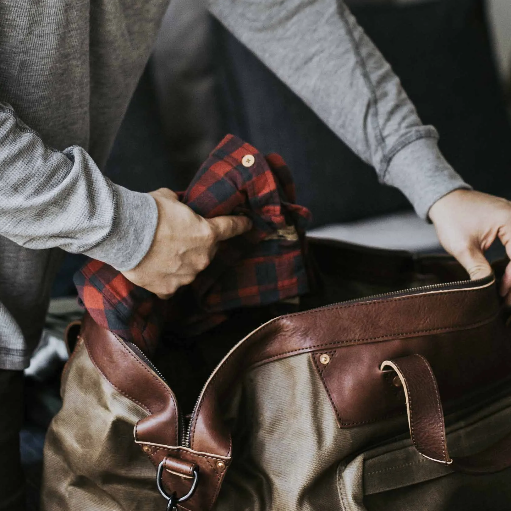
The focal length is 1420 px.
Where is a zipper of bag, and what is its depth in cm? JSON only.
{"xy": [376, 297], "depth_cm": 140.1}
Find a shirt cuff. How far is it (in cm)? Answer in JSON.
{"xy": [128, 230], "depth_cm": 135.8}
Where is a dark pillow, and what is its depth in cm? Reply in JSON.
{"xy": [428, 79], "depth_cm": 261.4}
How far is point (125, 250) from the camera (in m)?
1.36
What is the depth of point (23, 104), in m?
1.42
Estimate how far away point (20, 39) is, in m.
1.39
